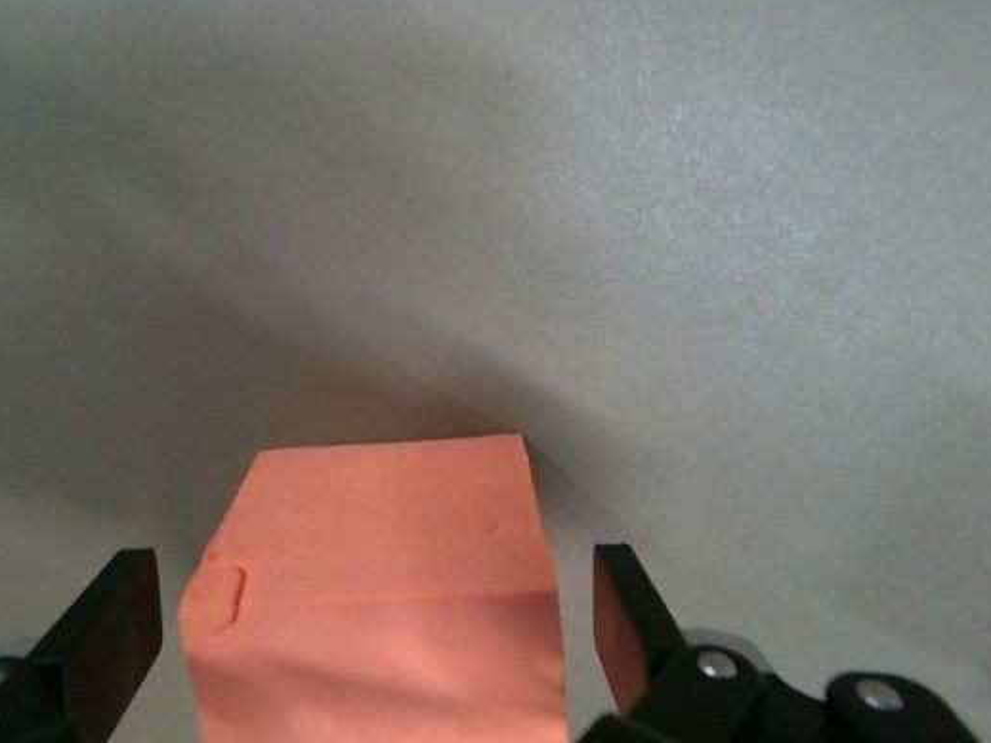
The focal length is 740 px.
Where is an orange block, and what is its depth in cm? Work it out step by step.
Position in the image: (373, 591)
Endpoints: (179, 612), (555, 587)
Size in the image = √((555 - 179)² + (612 - 587)²) = 377 px
True size ≈ 6.2 cm
Distance from the camera = focal length × true size / size in the image = 740 × 6.2 / 377 = 12.2 cm
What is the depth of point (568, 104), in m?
0.155
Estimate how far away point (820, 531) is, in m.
0.175
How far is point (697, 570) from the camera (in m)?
0.179
